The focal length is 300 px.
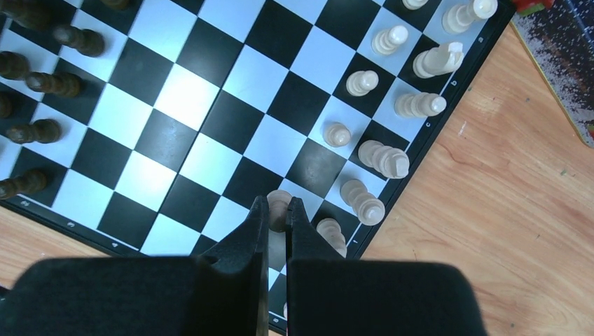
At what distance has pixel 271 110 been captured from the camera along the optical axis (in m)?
0.20

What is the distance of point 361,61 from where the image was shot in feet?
0.64

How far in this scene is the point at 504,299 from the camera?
25.1cm

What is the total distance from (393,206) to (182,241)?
5.92 inches

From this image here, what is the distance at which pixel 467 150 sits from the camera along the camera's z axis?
0.23 meters

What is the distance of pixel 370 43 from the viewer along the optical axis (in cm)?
19.2

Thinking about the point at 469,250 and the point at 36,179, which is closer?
the point at 36,179

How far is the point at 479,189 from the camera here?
0.759ft

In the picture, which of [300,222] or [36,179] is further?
[36,179]

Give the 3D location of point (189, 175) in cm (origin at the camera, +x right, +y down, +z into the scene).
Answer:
(-7.0, 0.6, 20.1)

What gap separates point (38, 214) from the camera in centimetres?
20.3

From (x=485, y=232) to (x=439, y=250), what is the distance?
0.131 feet

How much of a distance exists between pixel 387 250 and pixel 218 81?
17.6cm

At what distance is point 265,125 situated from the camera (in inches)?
7.77

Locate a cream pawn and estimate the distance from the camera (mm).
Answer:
(279, 202), 135 mm

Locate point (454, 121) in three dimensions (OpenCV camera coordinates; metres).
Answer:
(0.118, -0.033, 0.220)

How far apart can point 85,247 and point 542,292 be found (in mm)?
369
